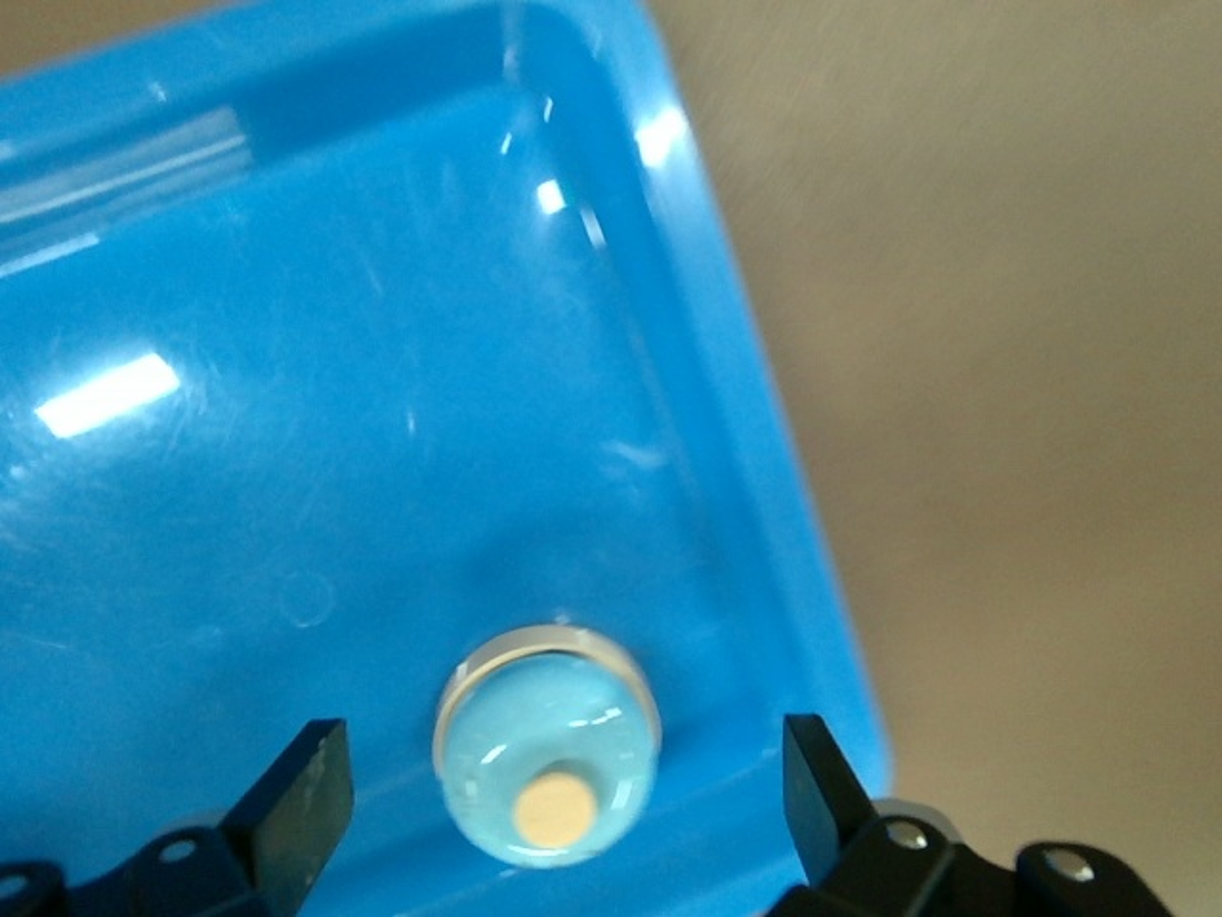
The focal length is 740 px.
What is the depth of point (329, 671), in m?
0.212
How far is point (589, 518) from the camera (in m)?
0.214
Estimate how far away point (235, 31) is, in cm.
15.2
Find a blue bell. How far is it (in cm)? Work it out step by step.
Location: (548, 734)
Opposite edges: (547, 625), (547, 868)
Size in pixels = 868 − 625 = 243 px
Physical size ≈ 6.4 cm
Depth = focal length × physical size ÷ size in pixels = 740 × 6.4 ÷ 243 = 19.5 cm
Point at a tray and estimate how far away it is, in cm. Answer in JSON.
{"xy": [289, 383], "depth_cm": 19.5}
